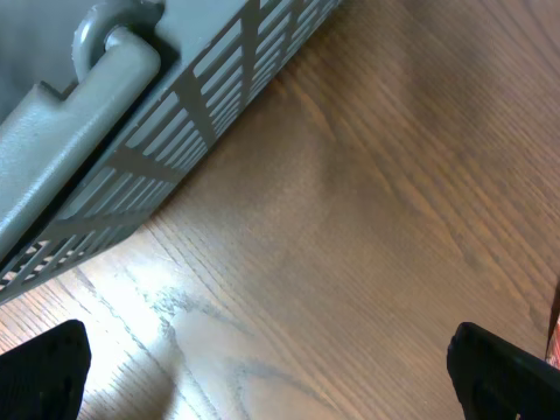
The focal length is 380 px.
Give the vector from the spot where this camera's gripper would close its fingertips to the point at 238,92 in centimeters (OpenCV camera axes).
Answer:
(-2.1, -10.5, 13.5)

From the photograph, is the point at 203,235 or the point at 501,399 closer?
the point at 501,399

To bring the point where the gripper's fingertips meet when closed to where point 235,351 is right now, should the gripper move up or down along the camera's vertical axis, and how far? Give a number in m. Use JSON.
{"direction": "down", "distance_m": 0.096}

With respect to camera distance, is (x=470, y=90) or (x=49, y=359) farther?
(x=470, y=90)

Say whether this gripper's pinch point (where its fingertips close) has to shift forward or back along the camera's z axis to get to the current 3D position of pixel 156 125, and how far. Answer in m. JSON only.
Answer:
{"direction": "forward", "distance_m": 0.050}

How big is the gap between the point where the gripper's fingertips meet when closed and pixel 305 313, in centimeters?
26.3

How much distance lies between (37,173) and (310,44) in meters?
0.330

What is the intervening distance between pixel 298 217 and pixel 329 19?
18.9 centimetres

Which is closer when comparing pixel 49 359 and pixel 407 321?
pixel 49 359

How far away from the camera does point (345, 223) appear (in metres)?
0.353

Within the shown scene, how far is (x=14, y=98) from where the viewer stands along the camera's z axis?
1.031 feet

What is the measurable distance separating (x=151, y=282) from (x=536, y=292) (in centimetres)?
35.7

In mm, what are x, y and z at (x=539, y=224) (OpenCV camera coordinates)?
(243, 14, 360)

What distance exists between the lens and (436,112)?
36.0cm

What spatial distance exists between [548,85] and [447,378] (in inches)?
11.47

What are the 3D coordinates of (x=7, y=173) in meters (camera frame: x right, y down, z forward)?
(-0.052, -0.007, 0.070)

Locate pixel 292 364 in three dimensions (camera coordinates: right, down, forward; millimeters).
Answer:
(11, 142, 347)

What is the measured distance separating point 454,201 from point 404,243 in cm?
6.2

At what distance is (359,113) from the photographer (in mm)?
357

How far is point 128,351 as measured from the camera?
0.341 m

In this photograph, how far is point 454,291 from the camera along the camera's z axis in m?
0.356

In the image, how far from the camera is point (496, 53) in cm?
36.4

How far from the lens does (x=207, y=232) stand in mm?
347

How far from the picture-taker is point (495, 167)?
361 millimetres

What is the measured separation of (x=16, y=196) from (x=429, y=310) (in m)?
0.354
